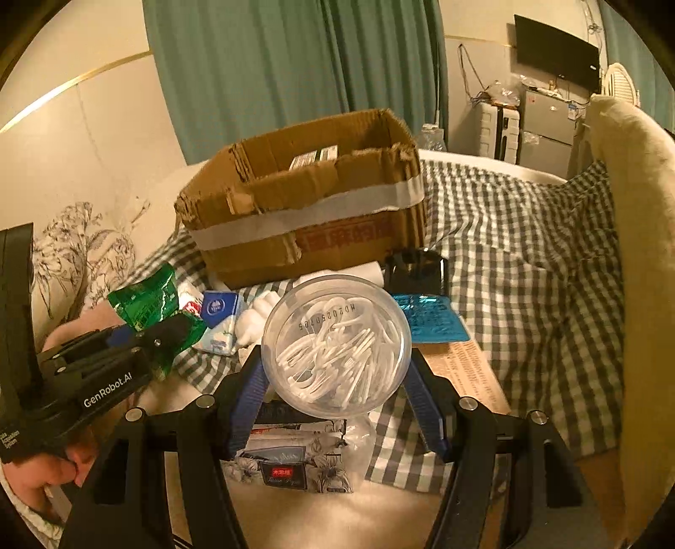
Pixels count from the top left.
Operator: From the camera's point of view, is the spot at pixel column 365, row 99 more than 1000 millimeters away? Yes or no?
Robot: yes
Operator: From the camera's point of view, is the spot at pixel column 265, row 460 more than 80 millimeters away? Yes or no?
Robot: yes
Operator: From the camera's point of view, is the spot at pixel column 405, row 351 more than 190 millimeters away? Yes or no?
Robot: no
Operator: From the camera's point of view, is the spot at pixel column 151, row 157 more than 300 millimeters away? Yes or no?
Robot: yes
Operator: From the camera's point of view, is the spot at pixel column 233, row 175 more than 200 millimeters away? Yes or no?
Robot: yes
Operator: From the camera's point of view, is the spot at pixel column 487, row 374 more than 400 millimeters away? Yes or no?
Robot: no
